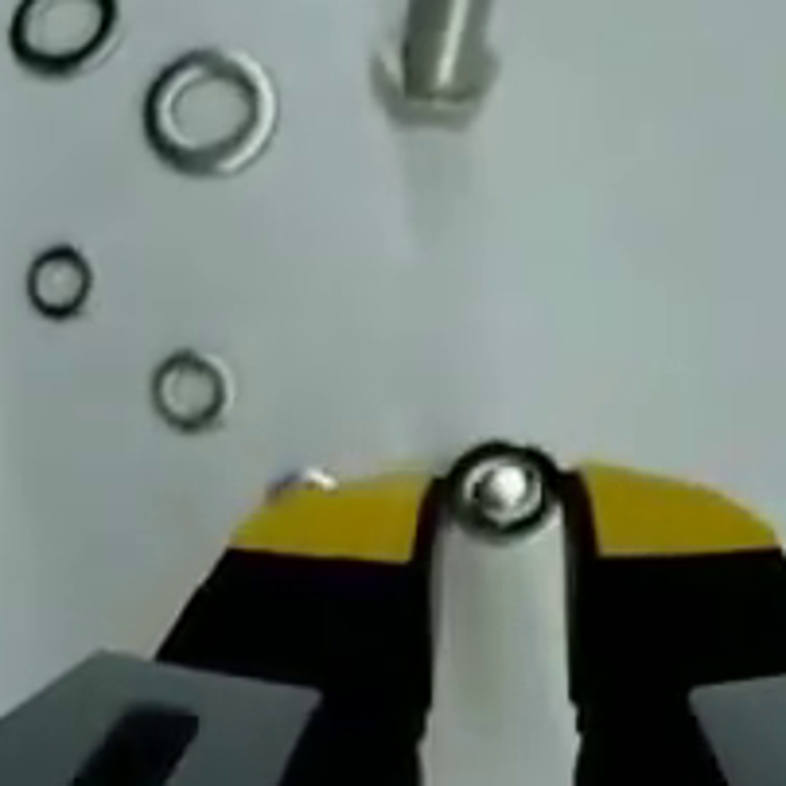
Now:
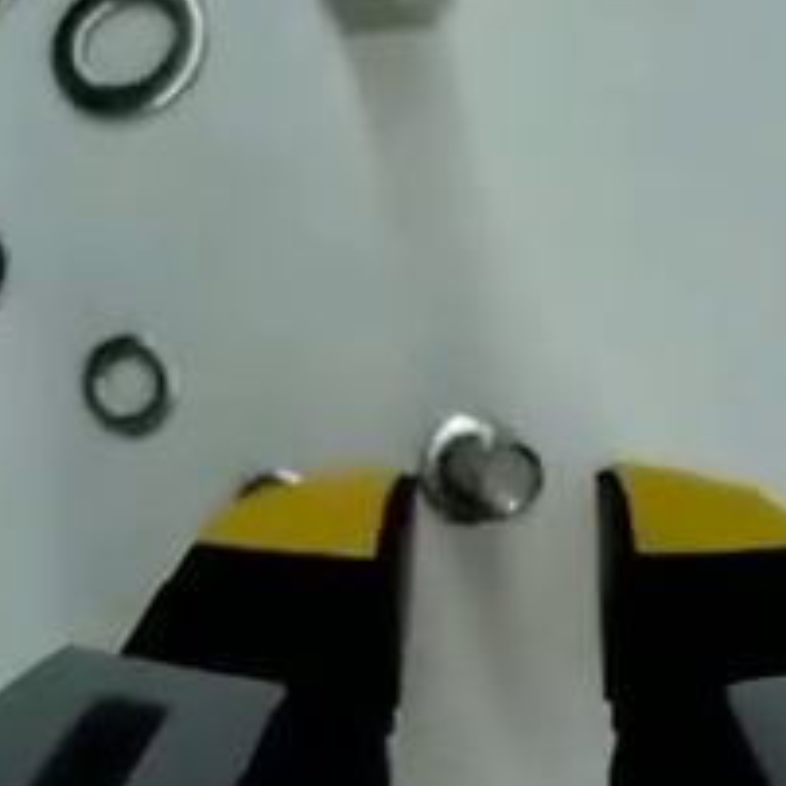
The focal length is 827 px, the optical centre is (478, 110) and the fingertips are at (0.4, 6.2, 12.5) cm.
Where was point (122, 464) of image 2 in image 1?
[180, 457]
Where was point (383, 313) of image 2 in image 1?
[409, 353]
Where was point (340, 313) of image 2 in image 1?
[374, 350]
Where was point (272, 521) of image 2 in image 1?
[303, 526]
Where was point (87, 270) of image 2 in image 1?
[161, 294]
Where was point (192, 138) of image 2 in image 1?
[261, 196]
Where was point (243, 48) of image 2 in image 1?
[308, 128]
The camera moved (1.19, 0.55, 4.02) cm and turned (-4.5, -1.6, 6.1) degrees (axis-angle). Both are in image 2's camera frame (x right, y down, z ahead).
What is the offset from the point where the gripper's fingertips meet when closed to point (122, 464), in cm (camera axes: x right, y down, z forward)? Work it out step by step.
In image 1: (180, 457)
Lens distortion: too large to triangulate
Estimated depth ≈ 13.5 cm
Right of the camera ≈ -6.7 cm
Down from the camera ≈ 6.7 cm
Offset = (right, down, depth) - fingertips = (-6.7, 6.7, 13.5) - (0.4, 6.2, 12.5) = (-7.1, 0.5, 1.0) cm
Between the fingers? no
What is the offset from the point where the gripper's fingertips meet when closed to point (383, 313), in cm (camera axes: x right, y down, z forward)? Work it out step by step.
In image 1: (409, 353)
Lens distortion: small
Corrected for the turn = (409, 353) rotated by (4.5, 1.6, -6.1) degrees = (456, 288)
Shift in x = 456 - 383 = 73 px
Pixels from centre = 456 - 478 = -22 px
Depth = (focal length * move right - pixels from centre * move ahead) / shift = (827 * 1.19 - (-22) * 4.02) / 73 = (984.13 - (-88.44)) / 73 = 1072.57 / 73 = 14.7 cm
Right of the camera = (x - centre x) * depth / focal length = (383 - 478) * 14.7 / 827 = -1.7 cm
Down from the camera = (y - centre y) * depth / focal length = (313 - 110) * 14.7 / 827 = 3.6 cm
Offset = (right, down, depth) - fingertips = (-1.7, 3.6, 14.7) - (0.4, 6.2, 12.5) = (-2.1, -2.6, 2.2) cm
Between the fingers? no
